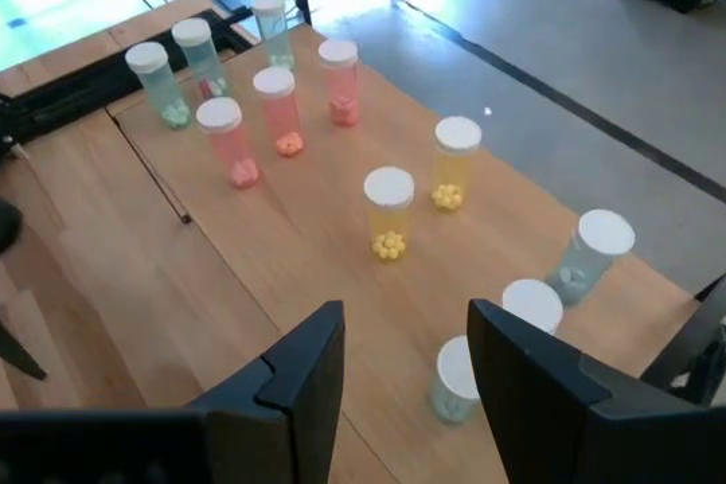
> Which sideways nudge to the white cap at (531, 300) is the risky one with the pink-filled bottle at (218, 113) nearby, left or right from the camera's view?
Left.
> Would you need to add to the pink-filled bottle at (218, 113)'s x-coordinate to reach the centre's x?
Yes.
